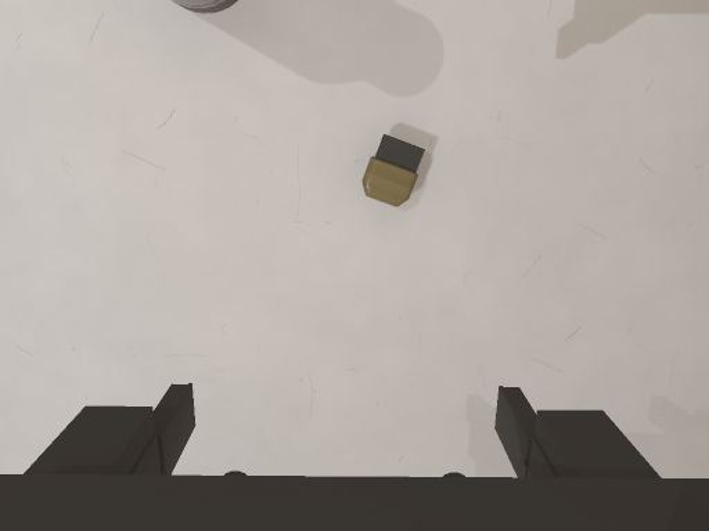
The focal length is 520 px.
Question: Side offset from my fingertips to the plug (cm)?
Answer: Measured sideways from the fingers, the position of the plug is 2.4 cm to the right.

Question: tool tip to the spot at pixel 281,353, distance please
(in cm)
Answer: Right now, the spot at pixel 281,353 is 19.2 cm from the gripper tips.

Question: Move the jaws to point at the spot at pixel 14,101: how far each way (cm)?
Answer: You point straight at the spot at pixel 14,101 after moving 17.2 cm to the left and 7.8 cm up.

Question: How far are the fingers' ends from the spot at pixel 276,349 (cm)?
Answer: Distance from the claw tips to the spot at pixel 276,349 is estimated at 19.1 cm.

